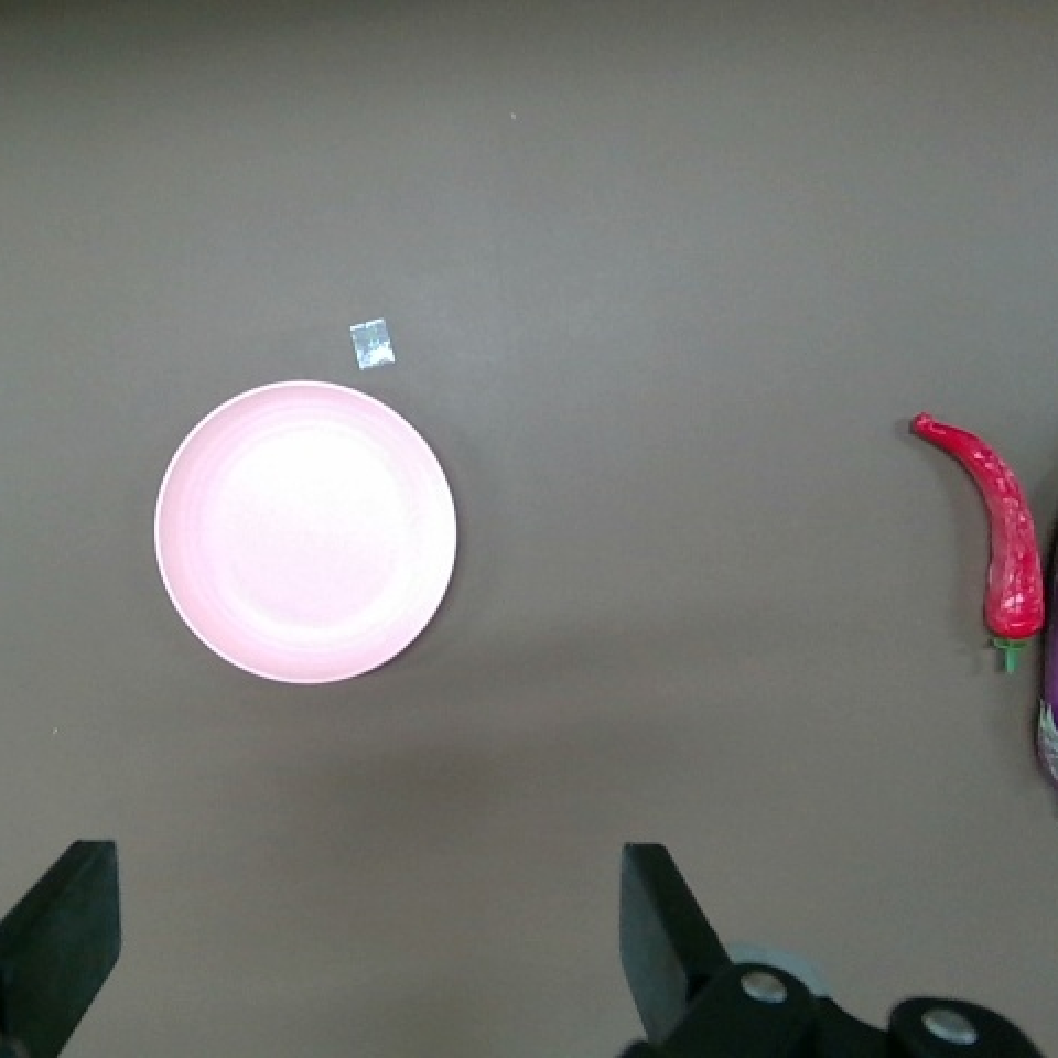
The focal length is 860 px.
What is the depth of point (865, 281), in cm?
55.0
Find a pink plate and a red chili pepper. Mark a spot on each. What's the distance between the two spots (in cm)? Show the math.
Pink plate: at (303, 516), depth ≈ 56.6 cm
Red chili pepper: at (1015, 607), depth ≈ 53.5 cm
Gap in the image plane ≈ 45.7 cm
Depth gap = 56.6 - 53.5 = 3.1 cm
Total distance = √(gap in the image plane² + depth gap²) = √(45.7² + 3.1²) = 45.8 cm
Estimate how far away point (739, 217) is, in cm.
55.0
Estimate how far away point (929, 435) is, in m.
0.549
